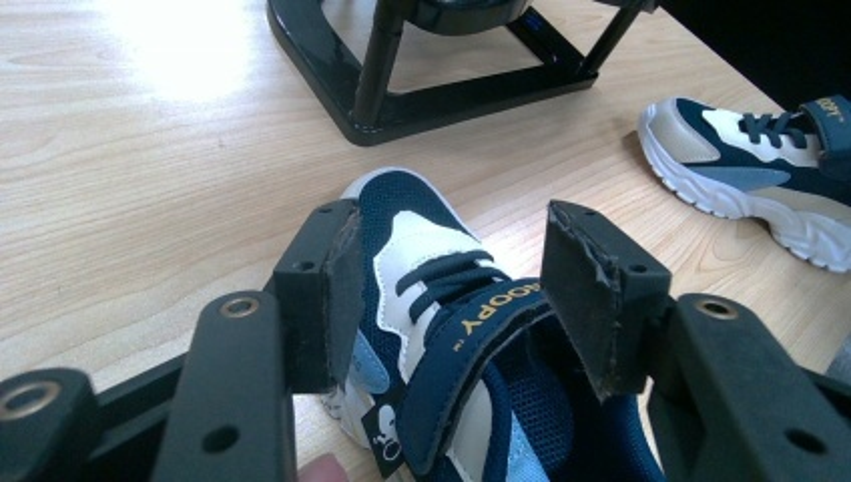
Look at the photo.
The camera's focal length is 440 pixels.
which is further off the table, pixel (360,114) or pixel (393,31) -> Pixel (393,31).
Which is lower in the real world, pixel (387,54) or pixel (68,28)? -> Pixel (68,28).
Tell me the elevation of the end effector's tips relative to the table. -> 11.1 cm.
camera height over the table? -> 20.0 cm.
